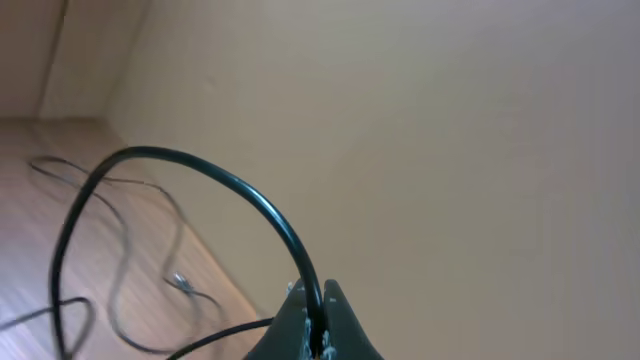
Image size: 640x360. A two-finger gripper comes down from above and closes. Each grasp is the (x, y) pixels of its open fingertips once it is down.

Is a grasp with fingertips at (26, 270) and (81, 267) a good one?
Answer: Yes

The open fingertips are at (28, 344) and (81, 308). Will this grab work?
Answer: Yes

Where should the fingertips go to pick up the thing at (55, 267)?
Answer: [[29, 304], [77, 293]]

